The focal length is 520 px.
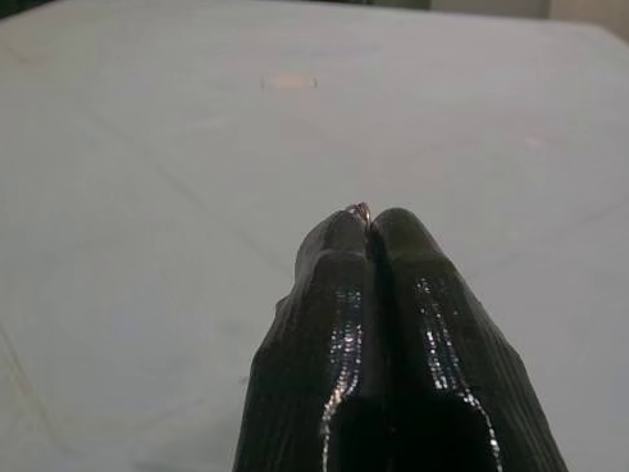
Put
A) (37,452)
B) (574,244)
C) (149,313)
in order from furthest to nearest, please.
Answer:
(574,244) > (149,313) > (37,452)

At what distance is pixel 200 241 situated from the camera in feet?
0.821

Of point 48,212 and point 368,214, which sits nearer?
point 368,214

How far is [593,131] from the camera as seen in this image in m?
0.382

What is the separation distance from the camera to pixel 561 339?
20.4 centimetres

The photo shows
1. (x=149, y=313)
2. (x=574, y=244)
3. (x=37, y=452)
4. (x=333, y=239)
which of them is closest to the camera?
(x=333, y=239)

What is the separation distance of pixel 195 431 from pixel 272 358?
4.66 inches

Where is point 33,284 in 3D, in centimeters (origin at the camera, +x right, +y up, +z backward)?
(-12.0, -2.0, -22.2)

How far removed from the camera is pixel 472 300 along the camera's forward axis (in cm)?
7.1

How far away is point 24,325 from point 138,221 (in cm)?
7.8

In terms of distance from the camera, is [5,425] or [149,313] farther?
[149,313]

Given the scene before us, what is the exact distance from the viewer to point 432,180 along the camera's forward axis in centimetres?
30.8

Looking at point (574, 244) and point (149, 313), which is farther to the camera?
point (574, 244)

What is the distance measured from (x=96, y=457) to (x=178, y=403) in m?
0.028

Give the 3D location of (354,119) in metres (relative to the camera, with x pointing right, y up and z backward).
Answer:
(0.029, 0.087, -0.383)

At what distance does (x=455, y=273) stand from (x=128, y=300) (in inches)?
6.79

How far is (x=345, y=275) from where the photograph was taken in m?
0.071

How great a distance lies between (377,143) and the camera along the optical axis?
1.151 feet

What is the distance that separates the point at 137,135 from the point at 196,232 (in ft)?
0.431

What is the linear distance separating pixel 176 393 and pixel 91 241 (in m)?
0.104

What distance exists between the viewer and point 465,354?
63 millimetres

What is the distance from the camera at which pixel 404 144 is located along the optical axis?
350 mm

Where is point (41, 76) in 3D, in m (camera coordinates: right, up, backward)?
(-0.243, 0.142, -0.448)
